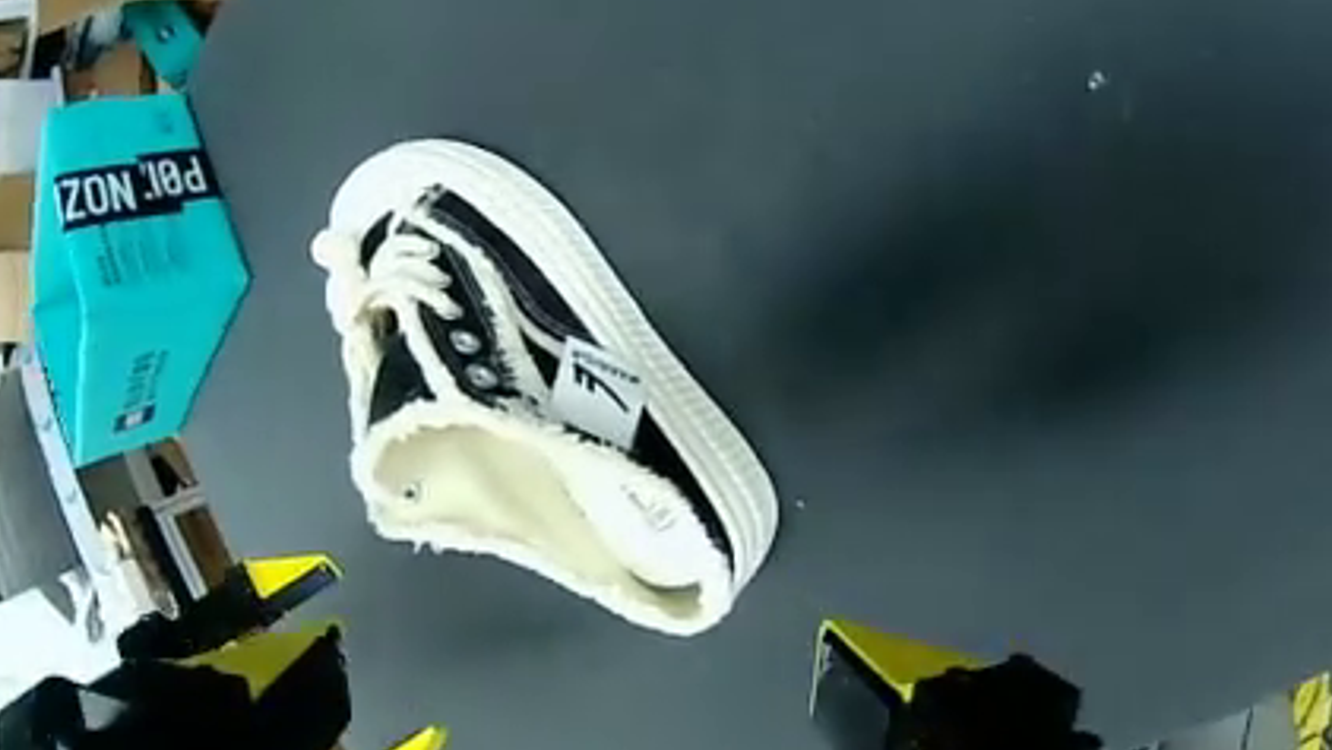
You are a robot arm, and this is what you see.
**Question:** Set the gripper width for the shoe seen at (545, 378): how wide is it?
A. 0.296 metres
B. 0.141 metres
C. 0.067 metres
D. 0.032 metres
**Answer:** B.

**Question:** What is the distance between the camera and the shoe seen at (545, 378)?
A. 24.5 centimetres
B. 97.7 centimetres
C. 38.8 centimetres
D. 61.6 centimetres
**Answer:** A.

